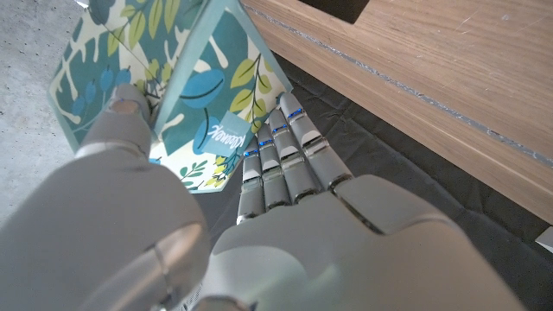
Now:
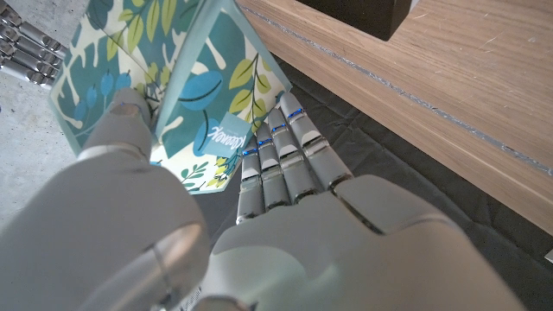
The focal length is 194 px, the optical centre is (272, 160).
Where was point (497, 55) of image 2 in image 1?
[473, 36]
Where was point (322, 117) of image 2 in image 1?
[314, 108]
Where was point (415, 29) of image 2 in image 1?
[393, 13]
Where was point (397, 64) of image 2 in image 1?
[380, 50]
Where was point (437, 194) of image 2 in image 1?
[429, 182]
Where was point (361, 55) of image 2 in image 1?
[346, 43]
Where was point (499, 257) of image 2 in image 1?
[490, 242]
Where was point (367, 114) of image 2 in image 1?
[359, 104]
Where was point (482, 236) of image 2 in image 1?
[473, 222]
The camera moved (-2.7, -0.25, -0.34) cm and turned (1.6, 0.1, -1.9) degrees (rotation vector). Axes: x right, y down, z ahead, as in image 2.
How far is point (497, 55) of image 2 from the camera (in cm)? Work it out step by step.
Same point in image 1: (473, 36)
Lens distortion: small, but non-square pixels can throw off triangulation
Estimated depth ≈ 19.4 cm
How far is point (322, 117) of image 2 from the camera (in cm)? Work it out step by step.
Same point in image 1: (314, 108)
Lens distortion: small
Corrected for the turn = (314, 108) rotated by (-1.6, -0.1, 1.9) degrees = (315, 115)
Shift in x = 315 − 322 = -7 px, too small to triangulate
Estimated depth ≈ 71.3 cm
